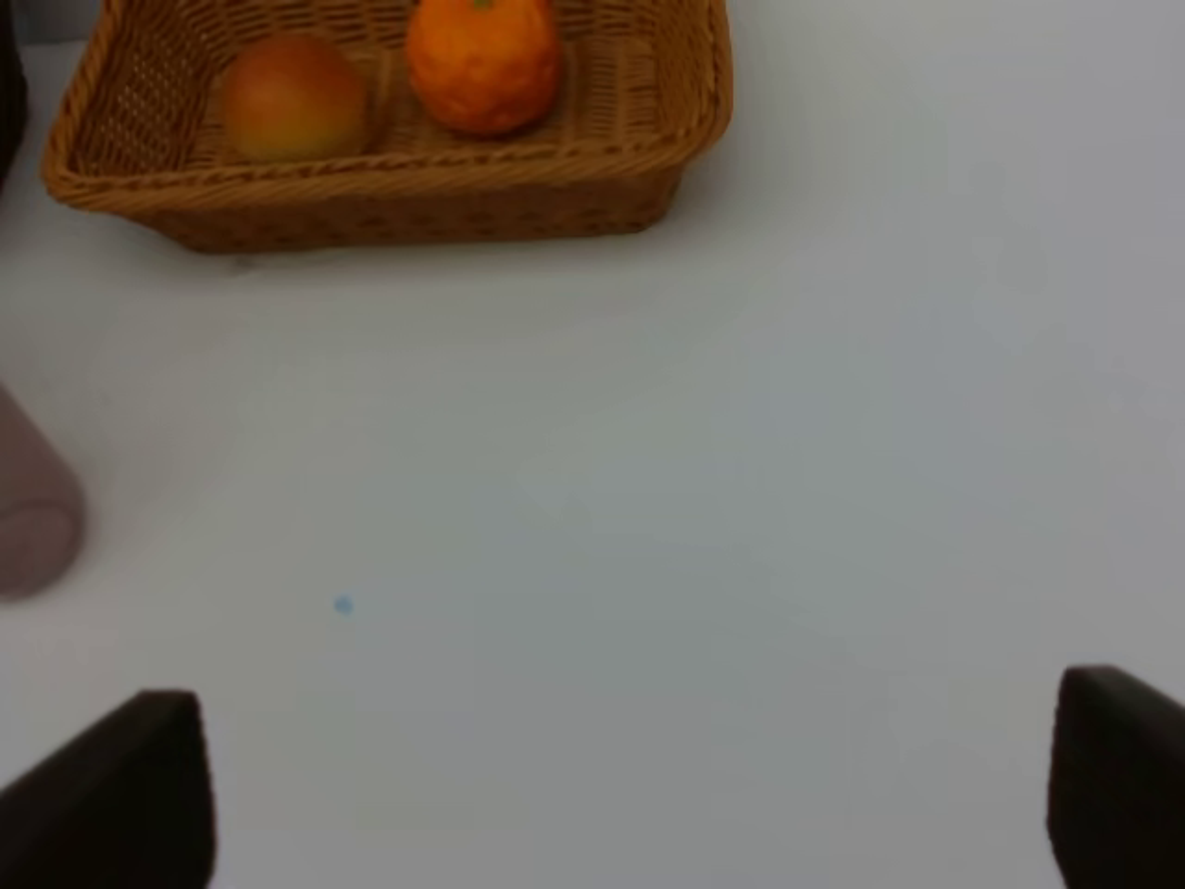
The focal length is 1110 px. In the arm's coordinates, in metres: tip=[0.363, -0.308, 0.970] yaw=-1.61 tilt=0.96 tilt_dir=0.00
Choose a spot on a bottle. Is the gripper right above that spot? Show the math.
Bottle: pixel (43, 513)
Where the gripper would land: below the picture
Error right in the picture ≈ -0.219 m
Error up in the picture ≈ 0.167 m
Picture right, in the arm's axes = (cos(yaw), sin(yaw)) = (cos(-1.61), sin(-1.61)) = (-0.039, -0.999)
Picture up, in the arm's axes = (-sin(yaw), cos(yaw)) = (0.999, -0.039)
Move = error right · picture right + error up · picture up = -0.219 · (-0.039, -0.999) + 0.167 · (0.999, -0.039) = (0.175, 0.212) m
Target = tip + move = (0.363, -0.308) + (0.175, 0.212) = (0.538, -0.096) m
Distance to move = √(0.175² + 0.212²) = 0.275 m
Lined up (within 0.02 m)? 0.275 ≥ 0.02, so no
